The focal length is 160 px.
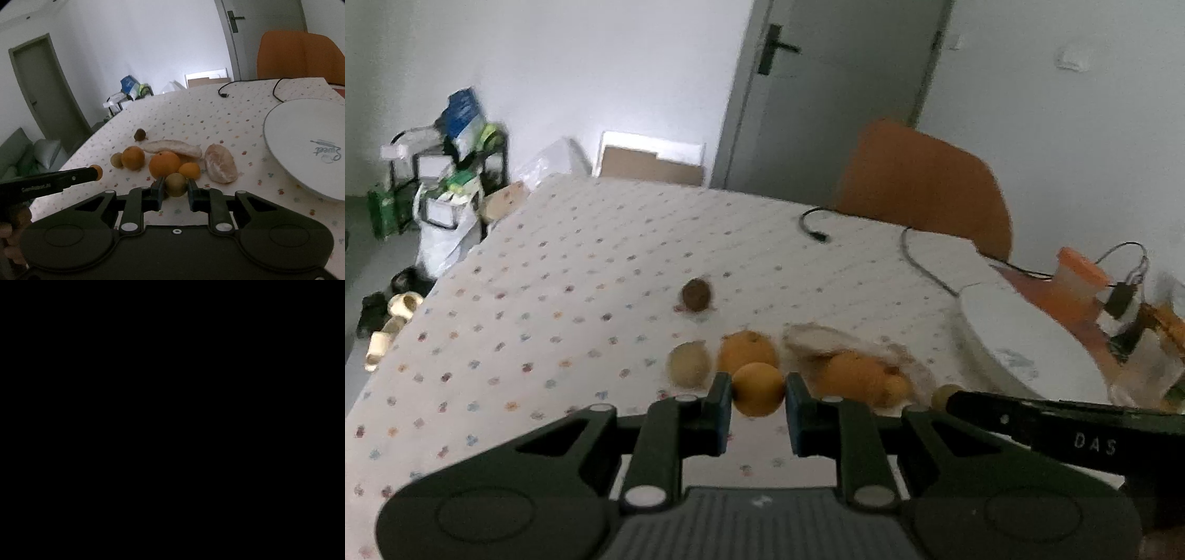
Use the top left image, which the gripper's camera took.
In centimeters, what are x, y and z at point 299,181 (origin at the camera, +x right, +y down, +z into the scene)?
(10.5, 3.3, 10.7)

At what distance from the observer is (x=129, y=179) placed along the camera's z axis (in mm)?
237

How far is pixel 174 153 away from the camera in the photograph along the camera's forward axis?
0.685ft

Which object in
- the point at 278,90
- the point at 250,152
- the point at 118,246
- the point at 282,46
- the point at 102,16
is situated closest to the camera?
the point at 118,246

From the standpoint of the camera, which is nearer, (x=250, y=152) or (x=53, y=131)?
(x=250, y=152)

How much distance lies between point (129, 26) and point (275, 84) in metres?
1.808

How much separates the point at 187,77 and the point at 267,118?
158.0 centimetres

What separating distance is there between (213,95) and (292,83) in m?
0.235

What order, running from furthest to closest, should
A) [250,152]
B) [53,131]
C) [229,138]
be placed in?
[53,131], [229,138], [250,152]

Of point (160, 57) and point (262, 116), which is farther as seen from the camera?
point (160, 57)

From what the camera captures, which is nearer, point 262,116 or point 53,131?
point 262,116

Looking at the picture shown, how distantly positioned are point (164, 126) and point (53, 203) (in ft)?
0.951

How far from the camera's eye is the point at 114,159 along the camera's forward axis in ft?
0.855

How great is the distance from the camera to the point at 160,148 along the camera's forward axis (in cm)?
22.5

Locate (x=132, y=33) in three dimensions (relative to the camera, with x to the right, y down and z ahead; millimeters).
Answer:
(-517, -1267, 1493)

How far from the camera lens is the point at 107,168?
0.277 meters

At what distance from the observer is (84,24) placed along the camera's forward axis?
151.4 cm

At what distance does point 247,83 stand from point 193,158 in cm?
32.1

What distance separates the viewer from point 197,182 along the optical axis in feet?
0.633

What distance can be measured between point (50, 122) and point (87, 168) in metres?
2.456

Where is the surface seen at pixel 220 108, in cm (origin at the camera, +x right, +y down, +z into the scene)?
(9.3, -7.3, 33.1)

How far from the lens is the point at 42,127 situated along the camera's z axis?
1.760 metres

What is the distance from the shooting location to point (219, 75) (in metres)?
1.484
